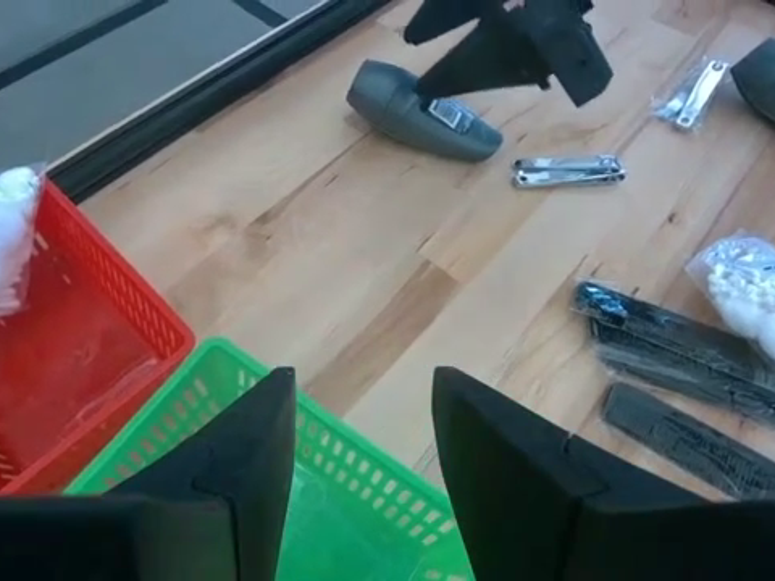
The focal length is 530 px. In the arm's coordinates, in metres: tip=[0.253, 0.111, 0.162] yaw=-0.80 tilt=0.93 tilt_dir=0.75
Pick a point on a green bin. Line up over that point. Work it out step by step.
Green bin: at (370, 522)
Going straight down, the gripper lands at: (339, 527)
Gap right in the picture ≈ 0.015 m
Gap up in the picture ≈ 0.002 m
Picture right, in the arm's axes = (cos(yaw), sin(yaw)) = (cos(-0.80), sin(-0.80)) = (0.697, -0.717)
Picture up, in the arm's axes = (-sin(yaw), cos(yaw)) = (0.717, 0.697)
Move = gap right × picture right + gap up × picture up = 0.015 × (0.697, -0.717) + 0.002 × (0.717, 0.697) = (0.012, -0.009) m
New position = tip + move = (0.253, 0.111) + (0.012, -0.009) = (0.265, 0.102) m
Distance to move = √(0.012² + (-0.009)²) = 0.015 m
Lined up before the move (within 0.02 m)? 0.015 < 0.02, so yes
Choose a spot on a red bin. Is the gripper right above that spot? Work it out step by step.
Red bin: at (15, 389)
Going straight down, the gripper lands at: (339, 527)
Gap right in the picture ≈ -0.174 m
Gap up in the picture ≈ 0.067 m
Picture right, in the arm's axes = (cos(yaw), sin(yaw)) = (cos(-0.80), sin(-0.80)) = (0.697, -0.717)
Picture up, in the arm's axes = (-sin(yaw), cos(yaw)) = (0.717, 0.697)
Move = gap right × picture right + gap up × picture up = -0.174 × (0.697, -0.717) + 0.067 × (0.717, 0.697) = (-0.073, 0.171) m
New position = tip + move = (0.253, 0.111) + (-0.073, 0.171) = (0.180, 0.282) m
Distance to move = √((-0.073)² + 0.171²) = 0.186 m
Lined up (within 0.02 m)? 0.186 ≥ 0.02, so no
